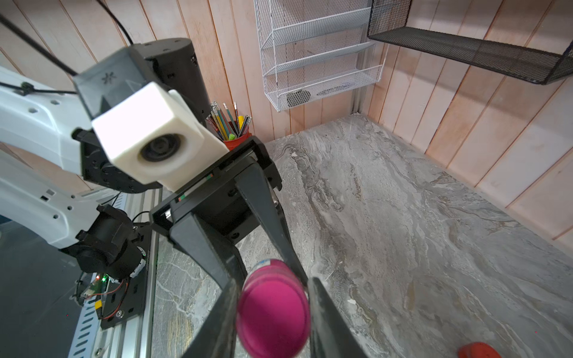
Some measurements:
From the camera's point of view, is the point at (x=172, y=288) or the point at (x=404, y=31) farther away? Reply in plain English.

The more distant is the point at (x=404, y=31).

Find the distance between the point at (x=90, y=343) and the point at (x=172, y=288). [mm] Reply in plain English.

Just about 141 mm.

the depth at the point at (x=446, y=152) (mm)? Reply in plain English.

Maybe 521 mm.

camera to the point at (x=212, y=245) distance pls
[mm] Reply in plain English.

Looks like 132 mm.

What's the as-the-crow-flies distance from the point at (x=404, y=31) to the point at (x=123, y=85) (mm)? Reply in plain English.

Estimated: 603 mm.

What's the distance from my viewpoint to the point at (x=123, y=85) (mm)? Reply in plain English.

That's 84 mm.

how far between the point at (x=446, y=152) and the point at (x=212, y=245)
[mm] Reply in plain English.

Around 634 mm.

